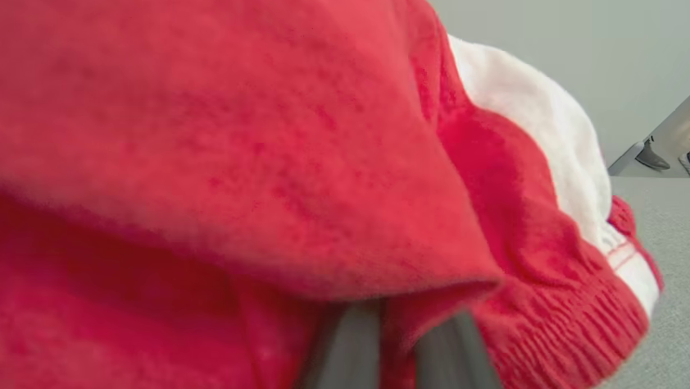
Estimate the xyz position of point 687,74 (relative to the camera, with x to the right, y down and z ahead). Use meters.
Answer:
(0.731, -0.256, 0.774)

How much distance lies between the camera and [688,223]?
1.327 feet

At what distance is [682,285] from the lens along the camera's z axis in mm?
306

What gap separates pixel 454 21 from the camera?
49.5 centimetres

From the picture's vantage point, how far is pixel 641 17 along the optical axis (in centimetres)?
59.7

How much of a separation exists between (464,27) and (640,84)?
1.644 feet

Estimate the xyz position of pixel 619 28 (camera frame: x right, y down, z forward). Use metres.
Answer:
(0.446, -0.270, 0.601)

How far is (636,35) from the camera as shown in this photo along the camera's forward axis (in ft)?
2.055

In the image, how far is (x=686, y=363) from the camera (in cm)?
24.2

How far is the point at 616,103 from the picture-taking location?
771mm

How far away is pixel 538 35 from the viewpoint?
0.560 metres

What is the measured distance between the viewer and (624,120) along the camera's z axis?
2.742 feet

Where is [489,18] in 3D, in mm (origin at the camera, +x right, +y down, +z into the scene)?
(192, -234, 509)
